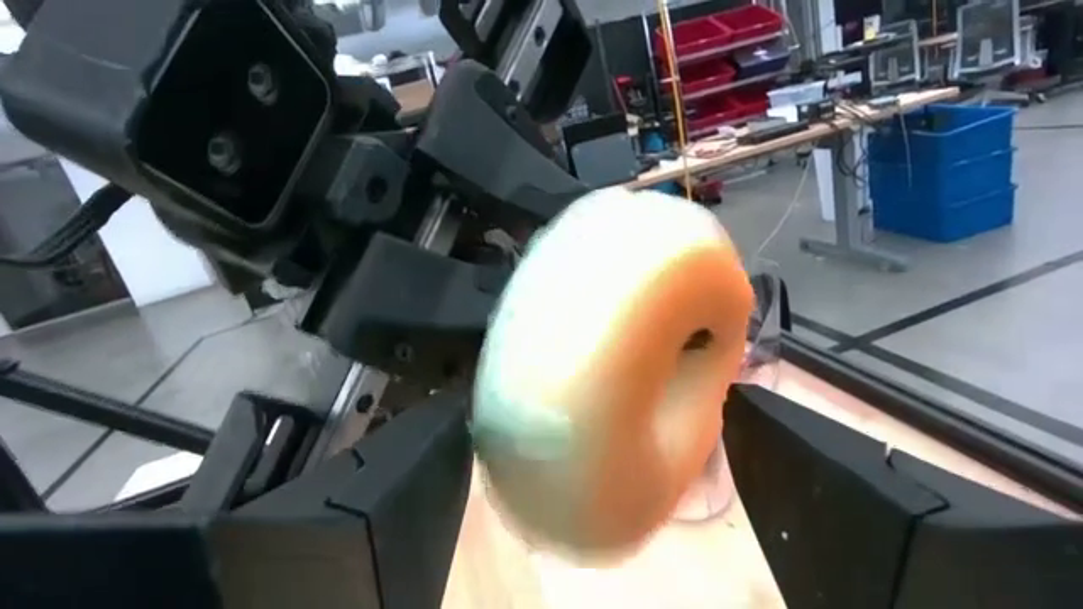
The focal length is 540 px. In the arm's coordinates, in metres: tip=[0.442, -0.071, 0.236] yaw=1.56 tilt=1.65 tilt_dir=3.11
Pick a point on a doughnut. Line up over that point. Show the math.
Doughnut: at (618, 373)
Spot straight below the gripper: (596, 398)
Error right in the picture ≈ 0.005 m
Error up in the picture ≈ -0.021 m (as if seen from straight overhead; perspective puts the point's pixel above the landing spot)
Picture right, in the arm's axes = (cos(yaw), sin(yaw)) = (cos(1.56), sin(1.56)) = (0.011, 1.000)
Picture up, in the arm's axes = (-sin(yaw), cos(yaw)) = (-1.000, 0.011)
Move = error right · picture right + error up · picture up = 0.005 · (0.011, 1.000) + (-0.021) · (-1.000, 0.011) = (0.021, 0.005) m
New position = tip + move = (0.442, -0.071) + (0.021, 0.005) = (0.463, -0.066) m
Distance to move = √(0.021² + 0.005²) = 0.022 m
Lined up already (within 0.02 m)? 0.022 ≥ 0.02, so no
